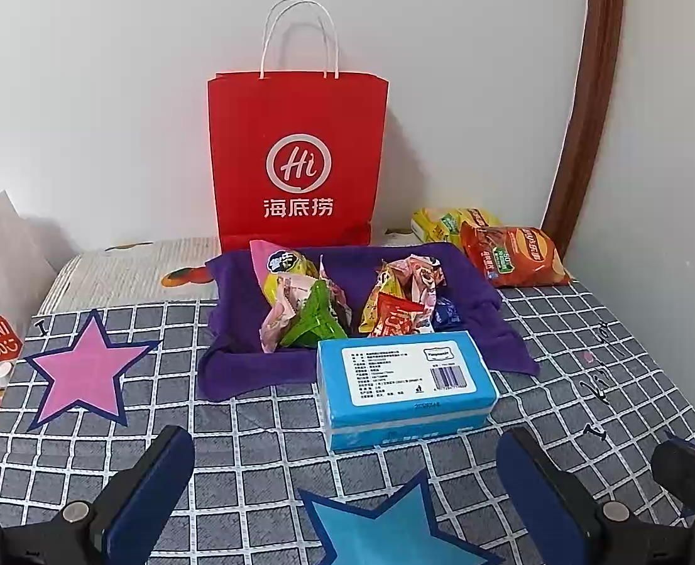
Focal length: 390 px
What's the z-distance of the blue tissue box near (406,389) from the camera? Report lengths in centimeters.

31.8

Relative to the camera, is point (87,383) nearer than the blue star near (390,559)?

nope

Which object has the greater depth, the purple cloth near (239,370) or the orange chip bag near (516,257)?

orange chip bag

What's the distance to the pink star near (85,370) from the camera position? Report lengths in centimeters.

36.0

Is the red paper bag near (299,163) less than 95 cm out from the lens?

yep

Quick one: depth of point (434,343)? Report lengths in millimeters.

363

